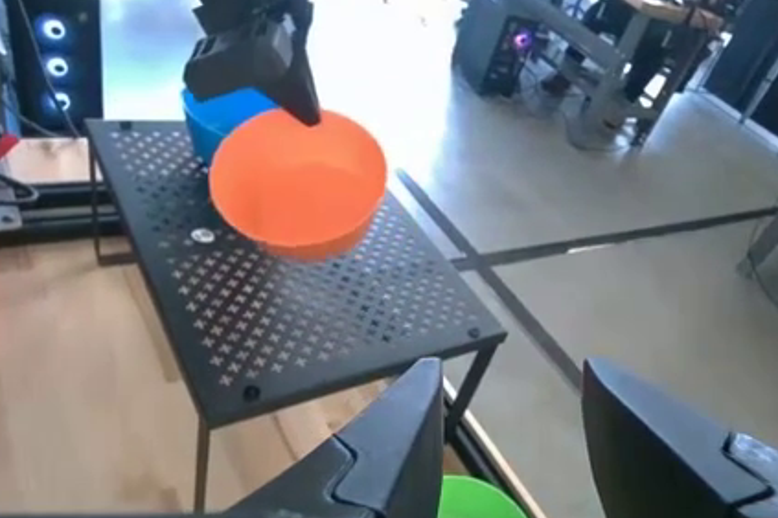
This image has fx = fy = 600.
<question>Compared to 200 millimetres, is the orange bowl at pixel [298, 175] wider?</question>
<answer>No</answer>
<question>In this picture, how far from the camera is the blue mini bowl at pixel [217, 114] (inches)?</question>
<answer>19.2 inches</answer>
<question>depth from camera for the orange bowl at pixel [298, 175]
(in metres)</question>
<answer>0.449 metres</answer>
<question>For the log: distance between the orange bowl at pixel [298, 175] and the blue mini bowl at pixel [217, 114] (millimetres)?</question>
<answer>105 millimetres</answer>
